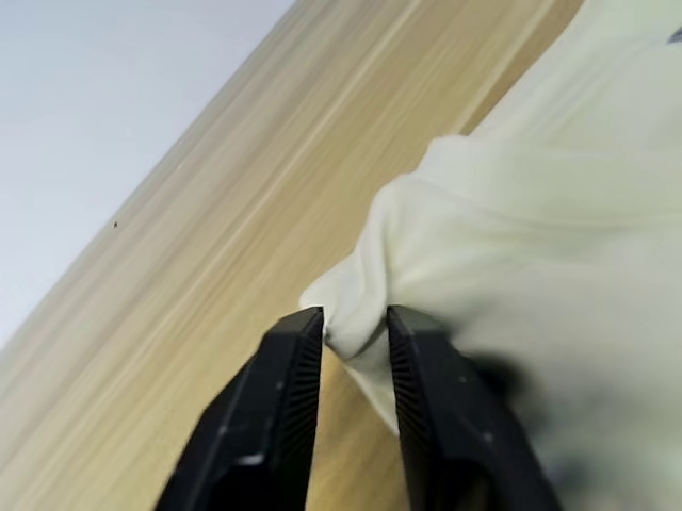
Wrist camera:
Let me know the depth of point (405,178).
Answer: 11.8 cm
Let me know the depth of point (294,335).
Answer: 7.6 cm
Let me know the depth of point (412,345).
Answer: 7.0 cm
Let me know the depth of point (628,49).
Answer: 12.4 cm
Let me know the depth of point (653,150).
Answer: 11.1 cm
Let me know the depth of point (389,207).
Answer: 11.0 cm
